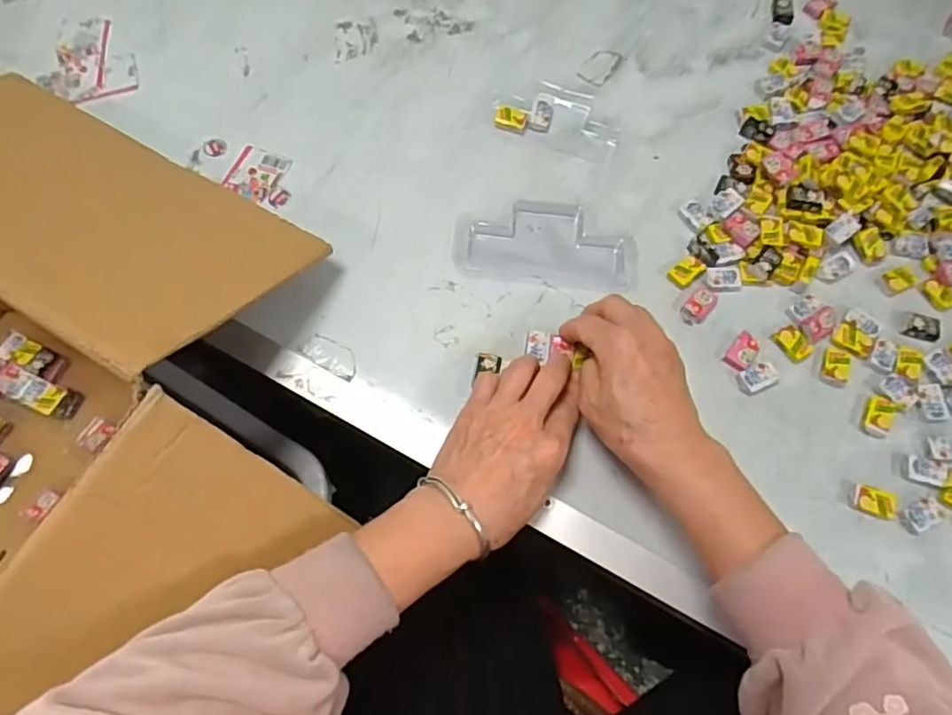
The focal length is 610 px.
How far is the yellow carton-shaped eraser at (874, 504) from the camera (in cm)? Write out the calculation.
Edge pixels: (852, 495), (897, 509)
Real size ≈ 3.2 cm
Size in pixels = √((897 − 852)² + (509 − 495)²) = 47 px
Depth = focal length × real size / size in pixels = 610 × 3.2 / 47 = 41.5 cm
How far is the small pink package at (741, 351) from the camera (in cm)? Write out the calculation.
Edge pixels: (753, 336), (730, 366)
Real size ≈ 2.8 cm
Size in pixels = √((753 − 730)² + (366 − 336)²) = 38 px
Depth = focal length × real size / size in pixels = 610 × 2.8 / 38 = 44.9 cm
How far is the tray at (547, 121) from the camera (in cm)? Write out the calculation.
Edge pixels: (495, 97), (618, 138)
Real size ≈ 11.2 cm
Size in pixels = √((618 − 495)² + (138 − 97)²) = 130 px
Depth = focal length × real size / size in pixels = 610 × 11.2 / 130 = 52.6 cm
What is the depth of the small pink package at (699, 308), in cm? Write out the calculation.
Edge pixels: (711, 290), (686, 322)
Real size ≈ 3.1 cm
Size in pixels = √((711 − 686)² + (322 − 290)²) = 41 px
Depth = focal length × real size / size in pixels = 610 × 3.1 / 41 = 46.1 cm
